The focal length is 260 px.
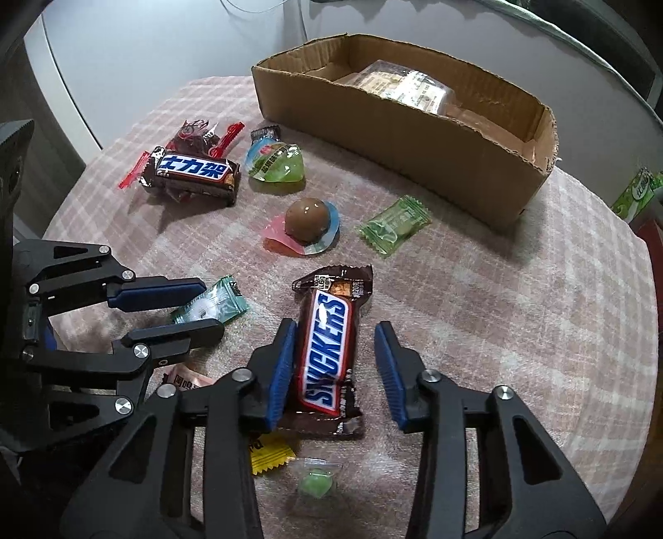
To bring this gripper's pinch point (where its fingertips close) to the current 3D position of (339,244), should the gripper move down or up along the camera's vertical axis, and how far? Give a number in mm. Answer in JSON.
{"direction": "up", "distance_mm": 47}

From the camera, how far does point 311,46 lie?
21.1 cm

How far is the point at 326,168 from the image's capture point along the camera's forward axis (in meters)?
0.19

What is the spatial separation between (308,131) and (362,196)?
0.09 meters

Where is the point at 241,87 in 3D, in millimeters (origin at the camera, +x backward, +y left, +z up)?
(-285, 130, 249)

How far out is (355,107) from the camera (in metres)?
0.15

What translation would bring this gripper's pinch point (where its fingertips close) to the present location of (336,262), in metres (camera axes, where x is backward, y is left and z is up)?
(-0.020, -0.001, 0.036)

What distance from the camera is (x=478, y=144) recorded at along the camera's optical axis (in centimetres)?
11.4

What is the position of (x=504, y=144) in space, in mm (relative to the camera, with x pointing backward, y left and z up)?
(-198, -175, 120)

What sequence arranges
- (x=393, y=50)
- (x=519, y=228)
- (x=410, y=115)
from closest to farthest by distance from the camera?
(x=410, y=115), (x=519, y=228), (x=393, y=50)

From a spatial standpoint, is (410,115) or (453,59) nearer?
(410,115)

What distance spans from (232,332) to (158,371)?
57mm

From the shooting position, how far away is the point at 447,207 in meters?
0.17

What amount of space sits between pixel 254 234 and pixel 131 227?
123mm

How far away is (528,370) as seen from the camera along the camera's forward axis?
0.11m

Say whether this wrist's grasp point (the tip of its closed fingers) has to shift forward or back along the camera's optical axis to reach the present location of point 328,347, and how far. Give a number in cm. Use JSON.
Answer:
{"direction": "back", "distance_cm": 2.3}

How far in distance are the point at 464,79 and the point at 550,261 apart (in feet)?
0.69

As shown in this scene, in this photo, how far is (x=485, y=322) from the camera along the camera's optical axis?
12.6cm

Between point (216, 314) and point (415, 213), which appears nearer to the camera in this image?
point (216, 314)

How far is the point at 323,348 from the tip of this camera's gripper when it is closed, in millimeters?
24

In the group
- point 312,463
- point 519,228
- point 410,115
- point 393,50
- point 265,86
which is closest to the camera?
point 312,463

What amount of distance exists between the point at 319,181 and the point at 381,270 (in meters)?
0.08

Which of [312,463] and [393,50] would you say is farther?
[393,50]

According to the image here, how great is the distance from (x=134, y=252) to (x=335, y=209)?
160 mm

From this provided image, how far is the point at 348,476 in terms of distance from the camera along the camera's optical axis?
0.297 feet

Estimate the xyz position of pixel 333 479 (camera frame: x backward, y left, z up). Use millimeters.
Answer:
(-90, -1, -105)

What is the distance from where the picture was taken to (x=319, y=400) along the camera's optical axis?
0.10 meters
